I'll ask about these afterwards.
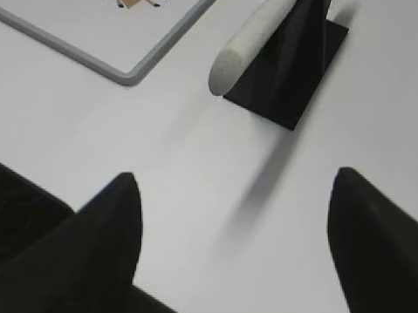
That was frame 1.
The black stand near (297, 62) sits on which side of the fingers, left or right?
Right

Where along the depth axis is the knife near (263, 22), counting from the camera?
28.2 cm

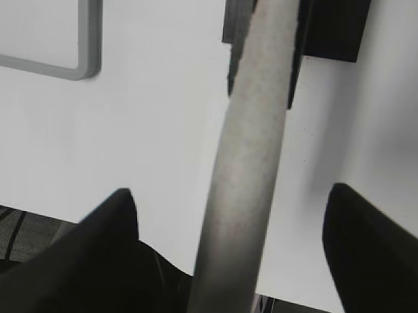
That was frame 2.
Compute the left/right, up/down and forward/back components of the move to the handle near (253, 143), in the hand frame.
0.5 cm to the right, 3.3 cm up, 1.6 cm back

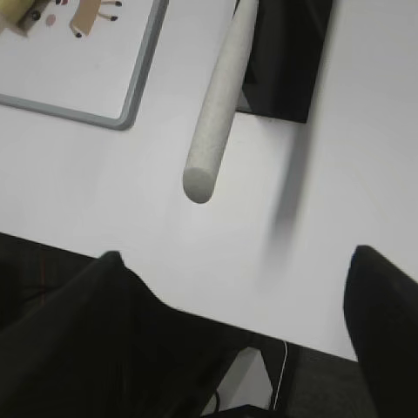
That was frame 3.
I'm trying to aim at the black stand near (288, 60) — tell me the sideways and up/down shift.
5.1 cm to the right, 2.2 cm up

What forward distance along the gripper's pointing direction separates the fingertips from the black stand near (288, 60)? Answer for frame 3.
29.6 cm

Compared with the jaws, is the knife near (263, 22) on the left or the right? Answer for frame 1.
Right

